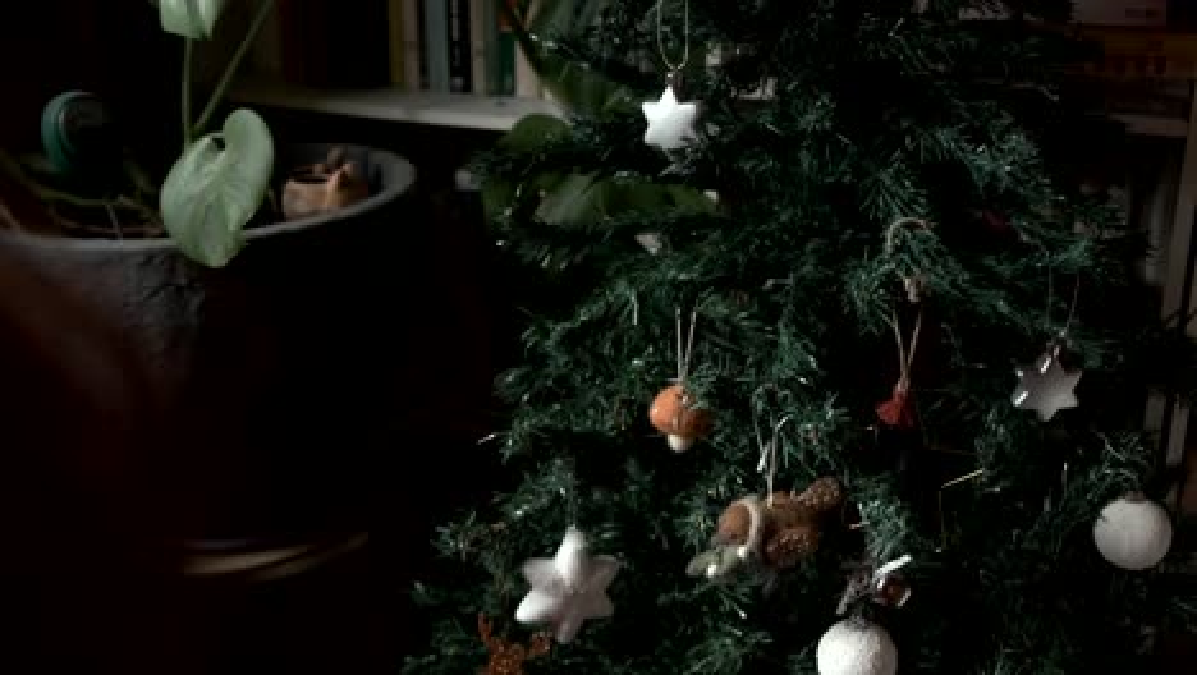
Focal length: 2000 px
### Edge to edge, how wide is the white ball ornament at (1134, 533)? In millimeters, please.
about 47 millimeters

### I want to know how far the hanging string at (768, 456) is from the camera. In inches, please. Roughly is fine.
about 50 inches

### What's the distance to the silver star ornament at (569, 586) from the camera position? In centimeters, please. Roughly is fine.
about 127 centimeters

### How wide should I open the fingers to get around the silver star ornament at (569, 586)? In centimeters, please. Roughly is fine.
about 6 centimeters

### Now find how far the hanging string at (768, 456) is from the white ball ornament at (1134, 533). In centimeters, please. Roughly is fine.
about 23 centimeters

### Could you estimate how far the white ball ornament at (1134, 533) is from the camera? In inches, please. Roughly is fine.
about 49 inches

